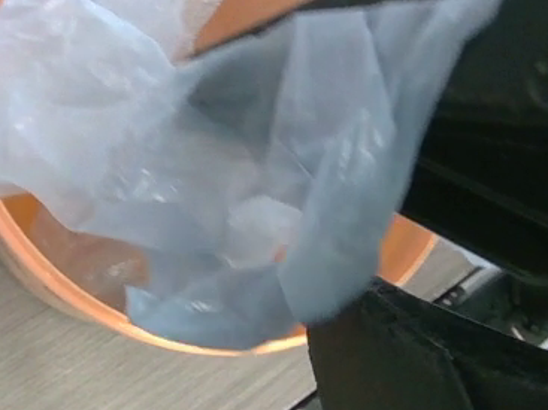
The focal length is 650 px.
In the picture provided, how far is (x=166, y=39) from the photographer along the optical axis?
0.180 meters

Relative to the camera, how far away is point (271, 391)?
0.522 metres

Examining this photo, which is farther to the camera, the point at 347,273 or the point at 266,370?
the point at 266,370

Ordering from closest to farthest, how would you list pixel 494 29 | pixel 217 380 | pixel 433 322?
pixel 494 29
pixel 433 322
pixel 217 380

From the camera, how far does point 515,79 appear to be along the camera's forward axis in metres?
0.082

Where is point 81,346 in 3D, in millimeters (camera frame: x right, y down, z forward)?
(-141, 105, 461)

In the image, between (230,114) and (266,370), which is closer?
(230,114)

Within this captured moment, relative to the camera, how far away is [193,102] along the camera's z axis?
0.122 metres

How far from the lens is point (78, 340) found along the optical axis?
46.1cm

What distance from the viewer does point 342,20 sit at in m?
0.102

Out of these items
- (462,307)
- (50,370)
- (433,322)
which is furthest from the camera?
(462,307)

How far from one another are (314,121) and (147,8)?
0.098 metres

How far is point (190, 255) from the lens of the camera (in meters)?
0.121

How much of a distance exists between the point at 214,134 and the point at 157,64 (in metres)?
0.064

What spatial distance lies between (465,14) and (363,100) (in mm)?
17

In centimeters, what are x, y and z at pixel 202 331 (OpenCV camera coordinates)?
(-1.3, 2.3, 11.5)

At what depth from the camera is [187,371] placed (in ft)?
1.620

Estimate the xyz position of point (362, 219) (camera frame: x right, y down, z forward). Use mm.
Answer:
(12, 2, 99)

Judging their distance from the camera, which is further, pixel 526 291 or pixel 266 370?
pixel 526 291

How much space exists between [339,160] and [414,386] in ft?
0.110

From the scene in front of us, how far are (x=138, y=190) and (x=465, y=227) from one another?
0.205 ft

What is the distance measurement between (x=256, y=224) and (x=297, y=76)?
0.086ft

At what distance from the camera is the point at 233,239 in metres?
0.117
